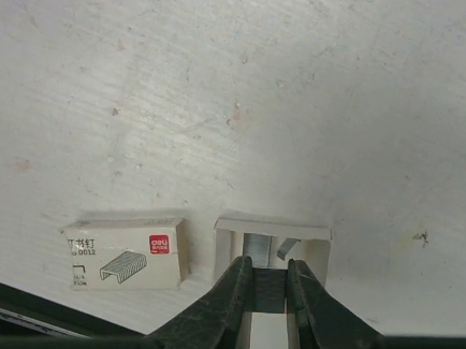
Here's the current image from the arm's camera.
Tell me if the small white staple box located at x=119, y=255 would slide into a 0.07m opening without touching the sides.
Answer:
Yes.
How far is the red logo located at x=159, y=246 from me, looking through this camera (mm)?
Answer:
Approximately 184mm.
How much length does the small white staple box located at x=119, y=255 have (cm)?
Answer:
Approximately 5.1cm.
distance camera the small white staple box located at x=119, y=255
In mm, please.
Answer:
Approximately 186mm.
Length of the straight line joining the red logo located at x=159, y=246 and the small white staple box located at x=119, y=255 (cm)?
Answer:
Approximately 1.9cm.
